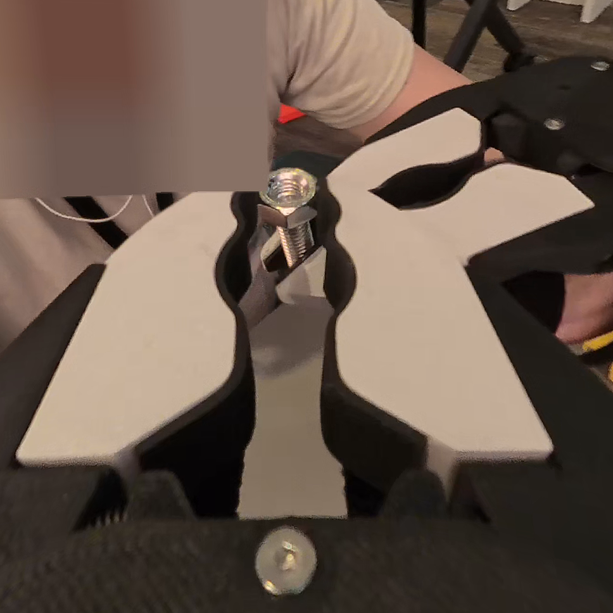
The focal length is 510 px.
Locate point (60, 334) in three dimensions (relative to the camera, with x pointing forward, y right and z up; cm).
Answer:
(8.2, -3.9, -0.3)

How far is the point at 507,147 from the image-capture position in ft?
0.581

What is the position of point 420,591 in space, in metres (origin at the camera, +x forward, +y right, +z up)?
(0.055, 0.011, -0.026)

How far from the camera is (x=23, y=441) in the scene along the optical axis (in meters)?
0.069

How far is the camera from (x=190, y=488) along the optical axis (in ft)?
0.262

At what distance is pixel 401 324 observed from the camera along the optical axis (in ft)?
0.280

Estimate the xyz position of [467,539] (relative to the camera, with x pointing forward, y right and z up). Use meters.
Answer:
(0.058, 0.016, -0.022)

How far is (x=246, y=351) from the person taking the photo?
0.081 meters

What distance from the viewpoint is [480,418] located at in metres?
0.073

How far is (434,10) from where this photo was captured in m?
2.456

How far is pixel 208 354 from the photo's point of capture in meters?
0.080

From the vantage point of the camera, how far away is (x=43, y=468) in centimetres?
6.7
